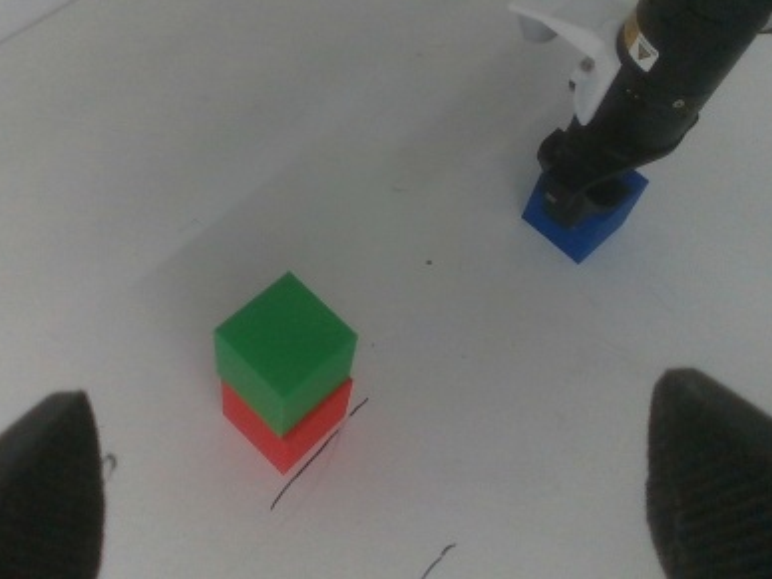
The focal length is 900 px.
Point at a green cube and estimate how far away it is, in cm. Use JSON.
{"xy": [285, 341], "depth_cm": 42.5}
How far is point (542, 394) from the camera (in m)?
0.55
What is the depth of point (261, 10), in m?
0.72
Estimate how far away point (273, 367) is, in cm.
41.9
